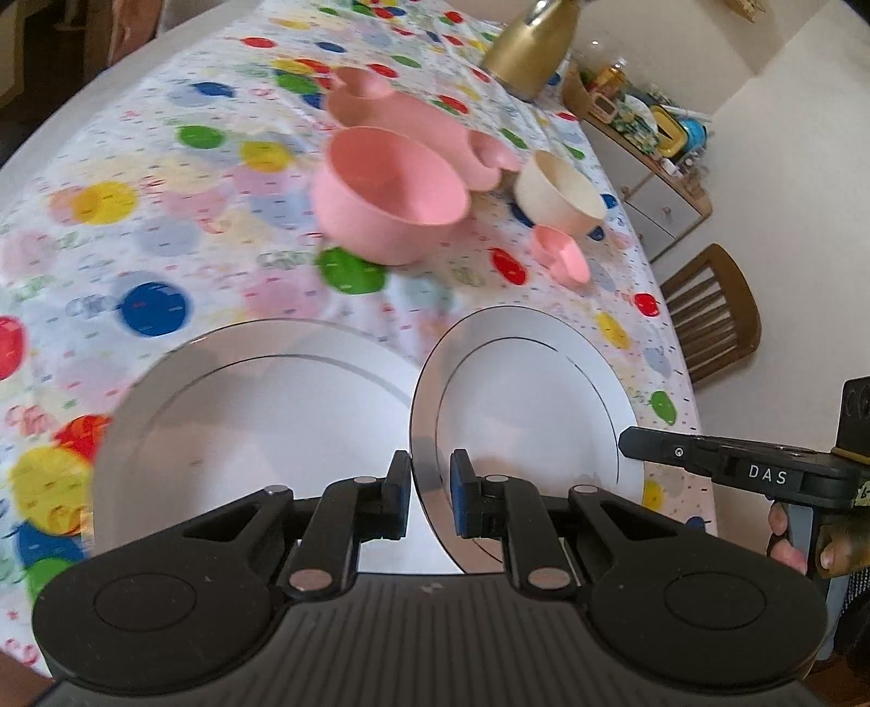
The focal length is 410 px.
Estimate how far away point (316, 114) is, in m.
0.360
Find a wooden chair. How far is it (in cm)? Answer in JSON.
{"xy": [707, 321], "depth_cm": 101.5}
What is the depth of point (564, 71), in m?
0.778
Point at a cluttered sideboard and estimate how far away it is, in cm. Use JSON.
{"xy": [653, 142], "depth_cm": 91.4}
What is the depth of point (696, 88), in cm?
95.5
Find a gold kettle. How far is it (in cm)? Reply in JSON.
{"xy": [530, 55], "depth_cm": 61.4}
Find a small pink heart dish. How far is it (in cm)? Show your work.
Pixel: (563, 256)
Edges: (534, 226), (587, 284)
Size in the image = √((587 - 534)² + (284 - 226)²) = 79 px
Actual size ≈ 8.3 cm
Distance from the camera = focal length · actual size / size in the image = 410 · 8.3 / 79 = 43.1 cm
